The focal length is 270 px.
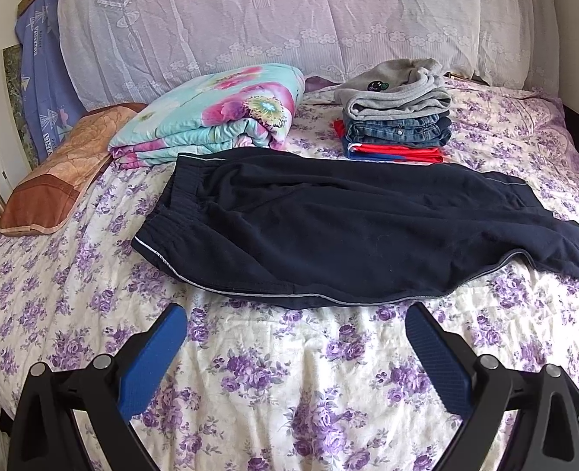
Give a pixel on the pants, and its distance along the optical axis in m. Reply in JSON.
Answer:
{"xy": [341, 229], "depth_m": 0.317}

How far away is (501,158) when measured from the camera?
18.57 inches

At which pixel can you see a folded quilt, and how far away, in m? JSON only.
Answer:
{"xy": [211, 117], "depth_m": 0.469}

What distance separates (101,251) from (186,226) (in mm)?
184

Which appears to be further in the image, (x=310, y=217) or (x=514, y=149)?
(x=514, y=149)

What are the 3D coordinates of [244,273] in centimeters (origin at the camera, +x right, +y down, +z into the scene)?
(-4.3, 3.6, 25.1)

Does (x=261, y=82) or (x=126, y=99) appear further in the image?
(x=126, y=99)

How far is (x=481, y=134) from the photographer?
1.787ft

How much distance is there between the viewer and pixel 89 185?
0.485 meters

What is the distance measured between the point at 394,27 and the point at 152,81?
82.4 cm

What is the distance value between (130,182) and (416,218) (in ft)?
1.777

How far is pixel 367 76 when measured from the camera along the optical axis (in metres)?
0.511

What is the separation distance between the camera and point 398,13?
20.71 inches

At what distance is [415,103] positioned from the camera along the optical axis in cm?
43.2

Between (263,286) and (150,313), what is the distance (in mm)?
146

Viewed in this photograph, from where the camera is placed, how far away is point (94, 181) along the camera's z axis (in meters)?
0.496

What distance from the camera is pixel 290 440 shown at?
167mm

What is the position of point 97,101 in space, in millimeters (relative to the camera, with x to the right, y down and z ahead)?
(-759, -520, 743)

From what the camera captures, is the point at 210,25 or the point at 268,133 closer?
the point at 268,133
